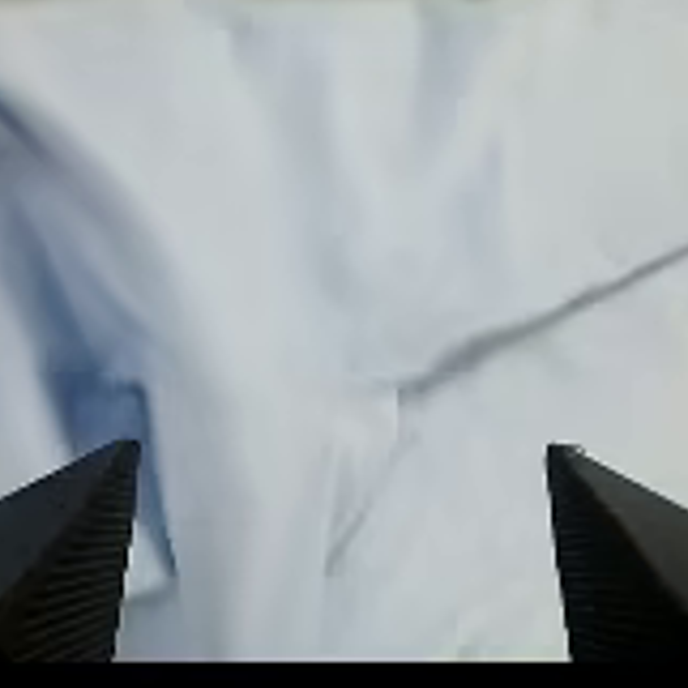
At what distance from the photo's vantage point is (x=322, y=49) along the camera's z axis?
308 millimetres

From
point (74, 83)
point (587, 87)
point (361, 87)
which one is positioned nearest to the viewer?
point (74, 83)

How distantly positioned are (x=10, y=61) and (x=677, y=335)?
1.000ft

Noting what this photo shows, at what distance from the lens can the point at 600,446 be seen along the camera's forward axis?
16.52 inches

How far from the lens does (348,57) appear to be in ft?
1.030

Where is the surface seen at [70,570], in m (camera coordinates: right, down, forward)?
(-0.026, 0.021, 0.098)

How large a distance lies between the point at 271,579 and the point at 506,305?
130 mm

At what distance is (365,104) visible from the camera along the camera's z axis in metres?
0.320

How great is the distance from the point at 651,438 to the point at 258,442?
0.206 m

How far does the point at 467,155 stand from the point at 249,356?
109 millimetres

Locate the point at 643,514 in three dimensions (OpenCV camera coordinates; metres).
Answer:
(0.029, 0.017, 0.101)

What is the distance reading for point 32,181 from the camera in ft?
0.842

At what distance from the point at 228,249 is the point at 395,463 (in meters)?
0.099

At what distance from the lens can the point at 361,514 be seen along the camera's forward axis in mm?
341

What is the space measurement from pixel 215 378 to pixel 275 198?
56 mm

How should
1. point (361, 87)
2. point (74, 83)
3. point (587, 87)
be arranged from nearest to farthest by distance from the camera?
point (74, 83), point (361, 87), point (587, 87)

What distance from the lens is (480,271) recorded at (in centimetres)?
36.2

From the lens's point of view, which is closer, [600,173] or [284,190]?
[284,190]

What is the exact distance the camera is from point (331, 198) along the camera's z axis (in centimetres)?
31.6

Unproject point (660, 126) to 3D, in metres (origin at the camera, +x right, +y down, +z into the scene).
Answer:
(0.130, -0.090, 0.418)

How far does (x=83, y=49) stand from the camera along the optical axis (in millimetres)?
261

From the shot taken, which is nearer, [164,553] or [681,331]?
[164,553]
